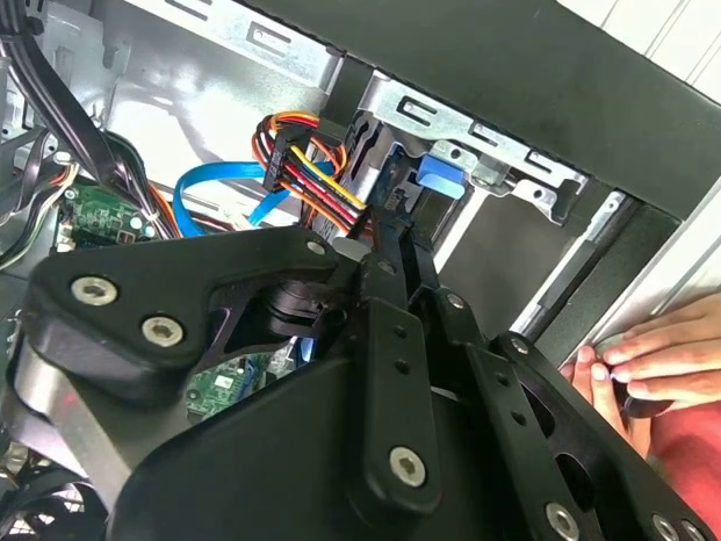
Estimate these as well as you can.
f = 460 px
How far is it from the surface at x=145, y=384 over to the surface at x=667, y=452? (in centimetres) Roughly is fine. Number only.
74
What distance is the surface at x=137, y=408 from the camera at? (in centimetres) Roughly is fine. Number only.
7
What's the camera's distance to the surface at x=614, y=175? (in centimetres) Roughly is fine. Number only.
15
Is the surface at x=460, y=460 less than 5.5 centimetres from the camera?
no
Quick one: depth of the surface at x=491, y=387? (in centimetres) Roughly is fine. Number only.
9
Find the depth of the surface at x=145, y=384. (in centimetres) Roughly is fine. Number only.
7
